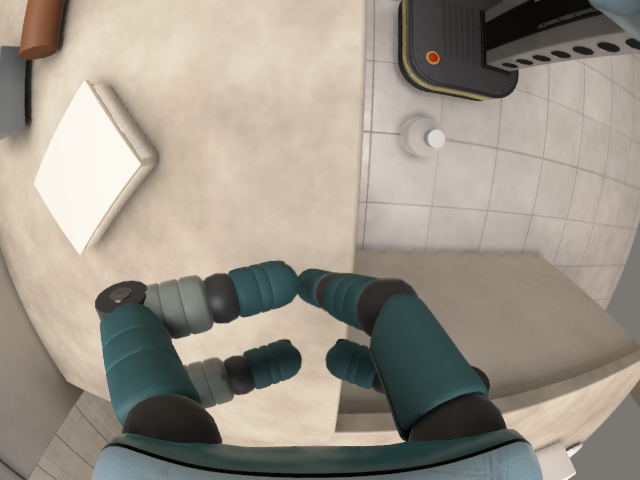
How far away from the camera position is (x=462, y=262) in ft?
3.781

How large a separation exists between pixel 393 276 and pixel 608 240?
5.556ft

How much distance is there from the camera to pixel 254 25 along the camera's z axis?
0.633 ft

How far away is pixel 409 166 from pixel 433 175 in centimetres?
11.8

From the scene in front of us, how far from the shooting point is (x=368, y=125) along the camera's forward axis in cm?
105.7

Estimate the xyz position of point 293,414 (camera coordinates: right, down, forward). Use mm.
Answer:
(-43, 283, 394)

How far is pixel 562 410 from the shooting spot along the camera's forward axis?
434 mm

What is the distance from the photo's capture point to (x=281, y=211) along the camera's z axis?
0.262m

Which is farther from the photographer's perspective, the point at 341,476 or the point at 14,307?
the point at 14,307

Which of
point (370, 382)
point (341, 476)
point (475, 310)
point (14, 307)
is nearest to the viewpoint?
point (341, 476)

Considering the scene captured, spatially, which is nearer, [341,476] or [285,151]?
[341,476]

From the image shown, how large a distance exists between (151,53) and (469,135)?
120.3 cm

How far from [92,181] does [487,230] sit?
1.447 m

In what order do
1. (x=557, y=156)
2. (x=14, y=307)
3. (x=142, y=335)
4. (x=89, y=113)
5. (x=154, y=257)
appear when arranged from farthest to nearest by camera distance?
(x=557, y=156), (x=14, y=307), (x=154, y=257), (x=89, y=113), (x=142, y=335)

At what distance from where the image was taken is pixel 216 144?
0.780ft

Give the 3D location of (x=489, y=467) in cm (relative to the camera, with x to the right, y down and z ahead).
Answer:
(2.2, 3.0, 2.3)

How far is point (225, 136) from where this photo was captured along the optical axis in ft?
0.770

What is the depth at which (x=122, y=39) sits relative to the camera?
0.623 ft

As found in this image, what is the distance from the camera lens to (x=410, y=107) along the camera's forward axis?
101.6 cm

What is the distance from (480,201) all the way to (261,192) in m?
1.214

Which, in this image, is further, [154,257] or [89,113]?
[154,257]

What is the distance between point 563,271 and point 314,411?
69.98 inches

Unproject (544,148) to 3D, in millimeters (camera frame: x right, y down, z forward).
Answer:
(1110, -453, 1024)
